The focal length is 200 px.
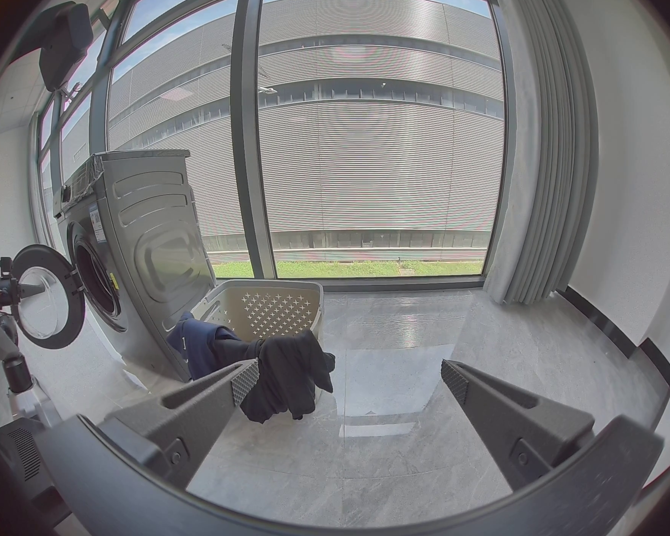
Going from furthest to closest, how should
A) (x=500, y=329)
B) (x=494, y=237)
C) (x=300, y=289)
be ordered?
1. (x=494, y=237)
2. (x=500, y=329)
3. (x=300, y=289)

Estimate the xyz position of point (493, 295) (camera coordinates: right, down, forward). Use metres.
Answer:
(0.936, 0.171, 0.962)

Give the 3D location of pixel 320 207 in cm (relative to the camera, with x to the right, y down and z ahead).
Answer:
(-8.1, -33.7, 107.9)

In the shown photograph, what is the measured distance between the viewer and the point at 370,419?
525mm

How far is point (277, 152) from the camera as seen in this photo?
0.95 m

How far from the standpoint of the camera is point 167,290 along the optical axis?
1.871 ft

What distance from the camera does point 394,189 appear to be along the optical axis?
100.8 centimetres

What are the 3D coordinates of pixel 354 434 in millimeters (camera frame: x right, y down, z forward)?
(52, 501, 485)

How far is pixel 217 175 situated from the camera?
39.09 inches

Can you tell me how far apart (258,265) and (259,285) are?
0.46m

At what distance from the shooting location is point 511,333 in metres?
0.75

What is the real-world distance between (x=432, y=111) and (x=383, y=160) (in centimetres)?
39.4

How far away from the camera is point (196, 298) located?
2.357ft

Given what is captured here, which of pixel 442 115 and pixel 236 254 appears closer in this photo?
pixel 442 115

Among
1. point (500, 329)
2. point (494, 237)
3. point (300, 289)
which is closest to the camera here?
point (300, 289)

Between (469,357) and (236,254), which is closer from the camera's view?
(469,357)

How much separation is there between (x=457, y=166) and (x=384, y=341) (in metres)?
1.02

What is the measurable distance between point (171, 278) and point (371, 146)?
1.07 metres

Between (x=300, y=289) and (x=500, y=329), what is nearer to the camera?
(x=300, y=289)

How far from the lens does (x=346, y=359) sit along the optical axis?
75.8cm

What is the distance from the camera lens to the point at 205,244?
1.21 m

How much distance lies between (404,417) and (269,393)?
1.386ft

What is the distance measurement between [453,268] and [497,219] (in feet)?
1.44
